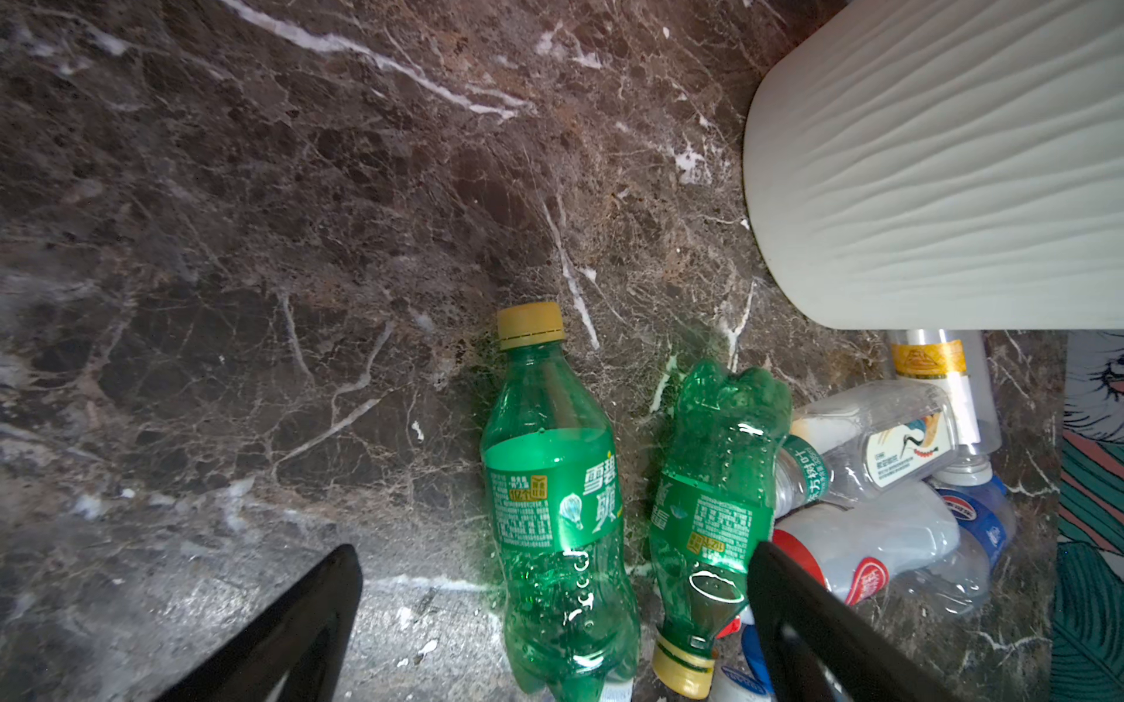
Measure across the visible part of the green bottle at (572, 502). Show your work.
True size ≈ 5.5 cm
Edges: (492, 513), (620, 497)
Size in pixels = sqrt((620 - 492)^2 + (513 - 497)^2) = 129 px
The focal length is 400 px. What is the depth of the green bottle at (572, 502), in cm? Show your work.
Distance from the camera = focal length * true size / size in pixels = 400 * 5.5 / 129 = 17.1 cm
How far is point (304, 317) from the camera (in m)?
0.17
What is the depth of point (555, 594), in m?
0.16
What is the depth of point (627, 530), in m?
0.24
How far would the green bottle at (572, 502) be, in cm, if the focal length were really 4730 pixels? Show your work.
Distance from the camera = focal length * true size / size in pixels = 4730 * 5.5 / 129 = 201.7 cm
